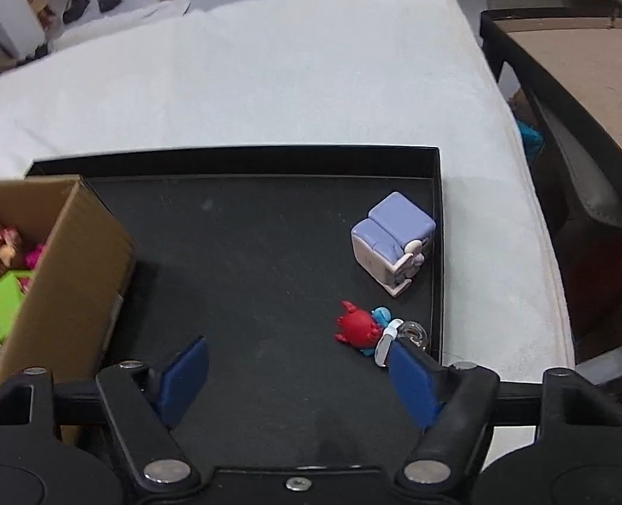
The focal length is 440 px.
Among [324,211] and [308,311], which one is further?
[324,211]

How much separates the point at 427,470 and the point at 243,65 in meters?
0.471

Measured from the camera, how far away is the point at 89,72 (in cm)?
52.5

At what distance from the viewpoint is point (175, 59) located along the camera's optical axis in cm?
49.0

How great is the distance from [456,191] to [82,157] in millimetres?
336

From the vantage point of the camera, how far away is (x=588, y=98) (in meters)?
0.375

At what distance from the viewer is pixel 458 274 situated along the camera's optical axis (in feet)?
0.916

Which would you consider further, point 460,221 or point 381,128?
point 381,128

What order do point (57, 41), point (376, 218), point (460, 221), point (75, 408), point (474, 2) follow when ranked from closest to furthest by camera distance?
1. point (75, 408)
2. point (376, 218)
3. point (460, 221)
4. point (474, 2)
5. point (57, 41)

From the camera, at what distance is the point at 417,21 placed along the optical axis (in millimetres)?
446

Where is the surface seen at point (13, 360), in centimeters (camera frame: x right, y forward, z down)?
(-16.3, 19.8, 6.1)

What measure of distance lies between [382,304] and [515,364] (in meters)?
0.095

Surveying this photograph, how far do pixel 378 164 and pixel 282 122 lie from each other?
0.113 m

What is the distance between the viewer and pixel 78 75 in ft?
1.732

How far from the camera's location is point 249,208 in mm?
342

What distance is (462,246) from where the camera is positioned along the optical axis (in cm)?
29.0

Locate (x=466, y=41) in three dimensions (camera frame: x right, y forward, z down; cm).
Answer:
(17.0, 41.7, -22.5)

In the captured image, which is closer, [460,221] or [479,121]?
[460,221]

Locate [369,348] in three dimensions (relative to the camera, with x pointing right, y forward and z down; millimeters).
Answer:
(36, 262, 58)

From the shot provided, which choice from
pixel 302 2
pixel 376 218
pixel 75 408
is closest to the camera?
pixel 75 408

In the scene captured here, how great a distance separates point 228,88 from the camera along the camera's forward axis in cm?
43.6

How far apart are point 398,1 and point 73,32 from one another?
5.558 feet
